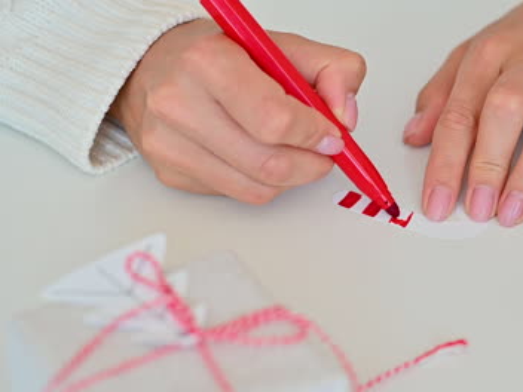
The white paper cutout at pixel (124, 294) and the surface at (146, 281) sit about 1.0 centimetres from each other.
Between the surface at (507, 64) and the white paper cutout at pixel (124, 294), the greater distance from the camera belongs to the surface at (507, 64).
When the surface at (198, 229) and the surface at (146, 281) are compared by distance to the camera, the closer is the surface at (146, 281).
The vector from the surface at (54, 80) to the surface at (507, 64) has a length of 24.1 centimetres.
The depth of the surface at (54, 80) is 73.1 centimetres.
